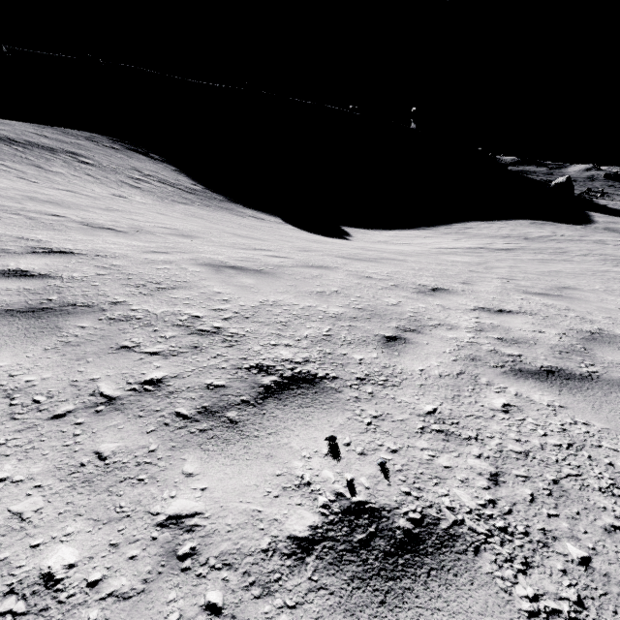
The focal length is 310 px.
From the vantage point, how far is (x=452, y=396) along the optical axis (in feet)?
7.17

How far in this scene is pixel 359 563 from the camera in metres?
1.10

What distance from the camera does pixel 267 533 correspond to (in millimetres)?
1159

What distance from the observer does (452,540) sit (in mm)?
1218

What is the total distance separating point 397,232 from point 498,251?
10.4 m

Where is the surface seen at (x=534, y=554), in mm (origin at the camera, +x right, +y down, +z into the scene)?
(870, 949, 1202)

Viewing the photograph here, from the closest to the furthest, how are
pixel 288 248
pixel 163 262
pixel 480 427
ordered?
pixel 480 427 → pixel 163 262 → pixel 288 248

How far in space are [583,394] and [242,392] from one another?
2.58 m

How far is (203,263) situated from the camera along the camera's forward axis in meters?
4.73

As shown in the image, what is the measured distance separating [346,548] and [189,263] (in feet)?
14.0

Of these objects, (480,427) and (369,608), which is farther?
(480,427)

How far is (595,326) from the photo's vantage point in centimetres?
422

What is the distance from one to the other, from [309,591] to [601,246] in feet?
93.1

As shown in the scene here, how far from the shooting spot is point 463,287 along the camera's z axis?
5.87m

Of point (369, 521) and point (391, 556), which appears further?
point (369, 521)

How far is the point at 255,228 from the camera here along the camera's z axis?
15953mm

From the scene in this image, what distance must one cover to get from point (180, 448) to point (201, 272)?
316 centimetres

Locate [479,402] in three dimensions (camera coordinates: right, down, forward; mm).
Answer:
(1172, 641, 2148)

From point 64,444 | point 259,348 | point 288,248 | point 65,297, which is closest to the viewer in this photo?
point 64,444

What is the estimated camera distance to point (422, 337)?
321cm

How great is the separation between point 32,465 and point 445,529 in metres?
1.71

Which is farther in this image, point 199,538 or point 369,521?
point 369,521

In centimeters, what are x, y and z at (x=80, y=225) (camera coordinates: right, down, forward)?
(-495, -183, 670)
